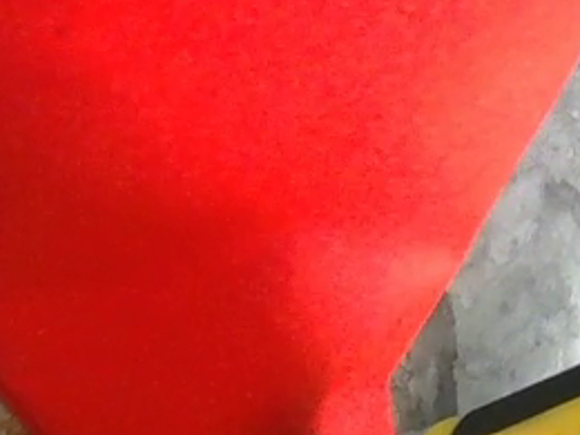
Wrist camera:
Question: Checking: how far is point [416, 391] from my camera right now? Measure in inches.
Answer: Roughly 5.4 inches.

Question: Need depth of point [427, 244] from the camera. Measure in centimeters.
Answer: Maybe 9.4 centimeters.

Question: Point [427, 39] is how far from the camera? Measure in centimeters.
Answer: Roughly 8.1 centimeters.

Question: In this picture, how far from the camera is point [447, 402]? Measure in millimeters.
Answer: I'd say 149 millimeters.

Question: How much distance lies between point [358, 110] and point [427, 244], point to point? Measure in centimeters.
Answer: Estimated: 2.2 centimeters.

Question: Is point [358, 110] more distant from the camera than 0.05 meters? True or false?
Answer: true

